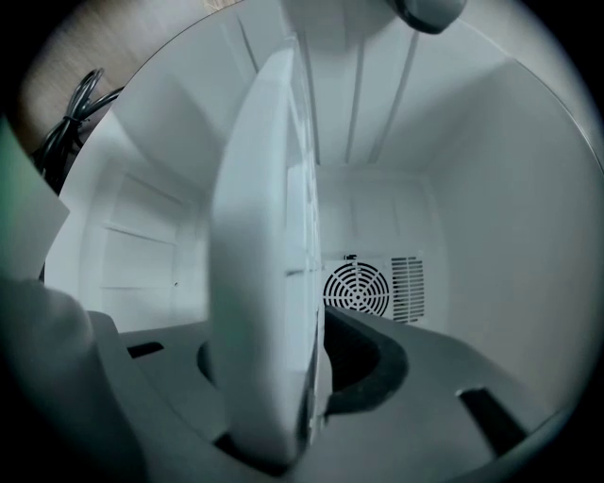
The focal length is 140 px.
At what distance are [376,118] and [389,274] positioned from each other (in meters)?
0.18

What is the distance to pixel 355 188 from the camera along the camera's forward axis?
19.1cm

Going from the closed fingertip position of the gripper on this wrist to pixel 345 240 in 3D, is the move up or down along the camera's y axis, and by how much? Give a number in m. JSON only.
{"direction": "up", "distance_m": 0.055}

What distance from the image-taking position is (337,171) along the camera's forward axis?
0.629 ft

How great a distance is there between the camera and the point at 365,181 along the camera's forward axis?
190mm

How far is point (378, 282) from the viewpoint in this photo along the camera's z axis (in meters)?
0.15

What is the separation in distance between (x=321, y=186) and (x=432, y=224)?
16.9 centimetres

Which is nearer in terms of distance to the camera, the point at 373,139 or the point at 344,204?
the point at 373,139

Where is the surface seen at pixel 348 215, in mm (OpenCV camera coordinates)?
(58, -35, 182)

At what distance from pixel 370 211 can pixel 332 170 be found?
0.08 meters

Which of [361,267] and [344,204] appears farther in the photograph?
[344,204]

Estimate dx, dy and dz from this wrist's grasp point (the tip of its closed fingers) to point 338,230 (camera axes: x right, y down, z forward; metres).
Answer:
(0.050, -0.067, 0.072)

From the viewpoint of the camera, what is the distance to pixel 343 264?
0.546ft

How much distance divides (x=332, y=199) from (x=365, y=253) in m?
0.09

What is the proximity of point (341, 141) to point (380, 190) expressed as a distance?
8.8 cm

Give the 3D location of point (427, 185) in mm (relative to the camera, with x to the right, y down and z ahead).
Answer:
(189, -87, 172)

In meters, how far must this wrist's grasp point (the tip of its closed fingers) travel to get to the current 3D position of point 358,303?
0.08

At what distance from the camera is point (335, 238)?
0.18 meters

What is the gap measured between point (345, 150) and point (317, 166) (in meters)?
0.05

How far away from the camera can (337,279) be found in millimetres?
162

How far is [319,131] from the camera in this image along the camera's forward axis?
140 millimetres

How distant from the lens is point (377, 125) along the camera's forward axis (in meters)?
0.12

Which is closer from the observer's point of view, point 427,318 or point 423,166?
point 427,318

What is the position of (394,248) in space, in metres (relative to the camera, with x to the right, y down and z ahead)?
(0.113, 0.009, 0.162)
